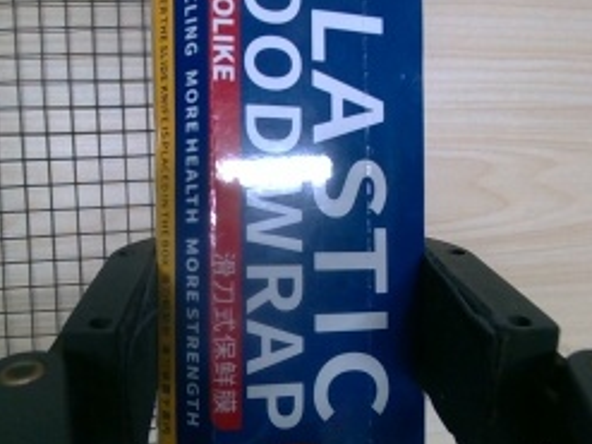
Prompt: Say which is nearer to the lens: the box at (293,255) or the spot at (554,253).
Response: The box at (293,255).

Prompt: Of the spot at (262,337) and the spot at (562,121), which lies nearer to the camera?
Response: The spot at (262,337).

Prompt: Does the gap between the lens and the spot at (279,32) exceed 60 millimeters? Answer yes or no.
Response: Yes.

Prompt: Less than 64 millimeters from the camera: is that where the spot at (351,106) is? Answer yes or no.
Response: No.

